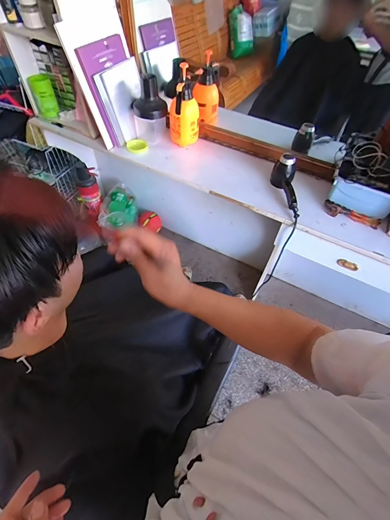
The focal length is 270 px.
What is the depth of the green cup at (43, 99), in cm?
128.4
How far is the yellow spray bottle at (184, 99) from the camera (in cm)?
115.2
